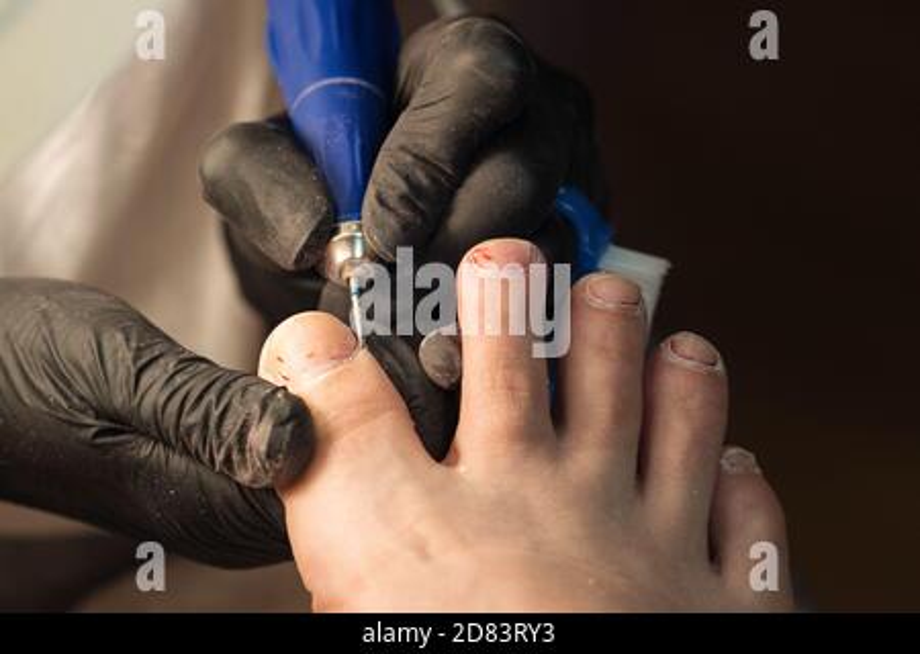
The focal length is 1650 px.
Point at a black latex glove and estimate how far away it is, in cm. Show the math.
Position in the image: (422, 168)
Endpoints: (230, 234), (589, 103)
Apparent span = √((589 - 230)² + (234 - 103)²) = 382 px
Real span ≈ 8.5 cm
Depth = focal length × real span / apparent span = 1650 × 8.5 / 382 = 36.7 cm
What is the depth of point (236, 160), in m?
0.366
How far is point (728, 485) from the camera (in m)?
0.397
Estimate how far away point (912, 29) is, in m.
0.470
